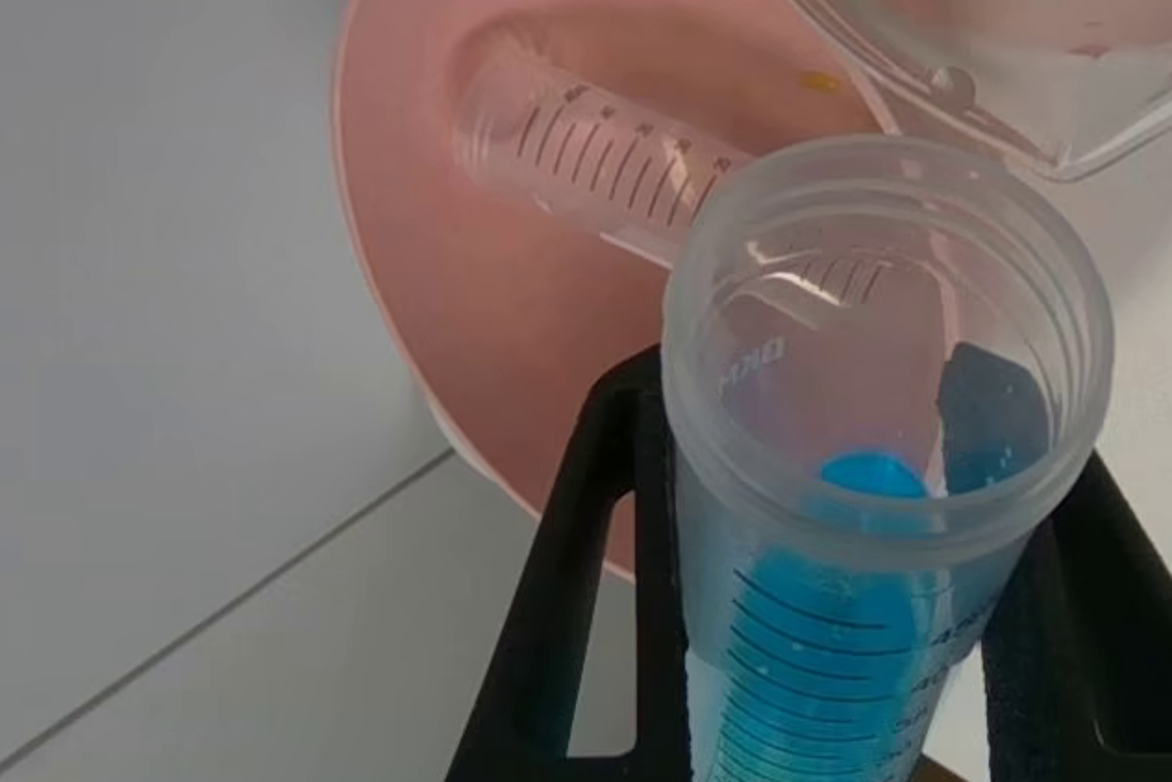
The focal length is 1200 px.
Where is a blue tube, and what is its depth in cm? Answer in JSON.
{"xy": [847, 603], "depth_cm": 9.6}
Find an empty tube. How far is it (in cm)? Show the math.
Pixel: (587, 149)
Edge pixels: (560, 216), (620, 97)
Size in the image = √((620 − 560)² + (216 − 97)²) = 133 px
Real size ≈ 2.8 cm
Distance from the camera = focal length × real size / size in the image = 1200 × 2.8 / 133 = 25.3 cm
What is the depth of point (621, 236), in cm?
25.4
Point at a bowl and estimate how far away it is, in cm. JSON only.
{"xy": [437, 236], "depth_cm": 27.8}
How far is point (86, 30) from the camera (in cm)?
26.6
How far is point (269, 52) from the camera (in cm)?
30.9
